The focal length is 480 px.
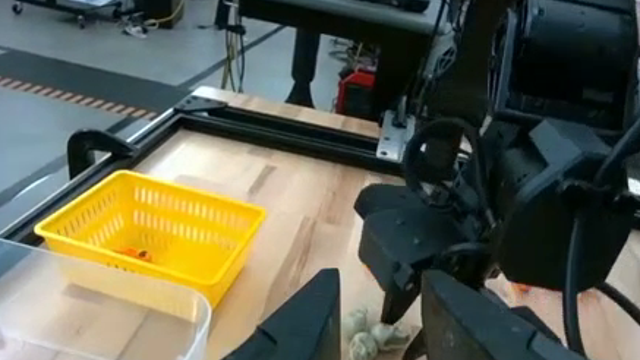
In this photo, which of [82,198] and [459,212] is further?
[82,198]

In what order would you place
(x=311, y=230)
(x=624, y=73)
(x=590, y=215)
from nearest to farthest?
(x=590, y=215) < (x=624, y=73) < (x=311, y=230)

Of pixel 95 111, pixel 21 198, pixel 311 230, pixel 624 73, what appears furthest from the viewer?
pixel 95 111

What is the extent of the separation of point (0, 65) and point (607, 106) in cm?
372.6

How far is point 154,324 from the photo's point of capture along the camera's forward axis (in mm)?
373

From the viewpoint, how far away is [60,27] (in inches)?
159.79

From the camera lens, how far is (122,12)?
4216 millimetres

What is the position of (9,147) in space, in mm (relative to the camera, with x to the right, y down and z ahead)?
(-1489, -155, 2339)

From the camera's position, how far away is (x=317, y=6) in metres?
0.951

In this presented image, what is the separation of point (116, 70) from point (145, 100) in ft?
1.766

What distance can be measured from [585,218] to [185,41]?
4380 mm

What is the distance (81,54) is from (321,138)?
11.336 ft

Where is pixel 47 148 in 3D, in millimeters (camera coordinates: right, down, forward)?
(-1328, -151, 2374)

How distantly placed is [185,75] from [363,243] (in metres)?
3.453

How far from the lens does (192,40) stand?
167.83 inches

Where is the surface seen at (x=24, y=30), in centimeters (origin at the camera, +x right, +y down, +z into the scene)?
(-230.4, -116.6, 384.4)

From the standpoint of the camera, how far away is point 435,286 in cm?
9.4

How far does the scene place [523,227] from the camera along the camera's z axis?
0.722ft

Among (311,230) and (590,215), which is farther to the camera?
(311,230)

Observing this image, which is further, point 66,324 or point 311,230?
point 311,230

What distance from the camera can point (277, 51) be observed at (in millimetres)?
4009

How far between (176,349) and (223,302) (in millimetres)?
61

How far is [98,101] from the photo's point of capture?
291.0 cm
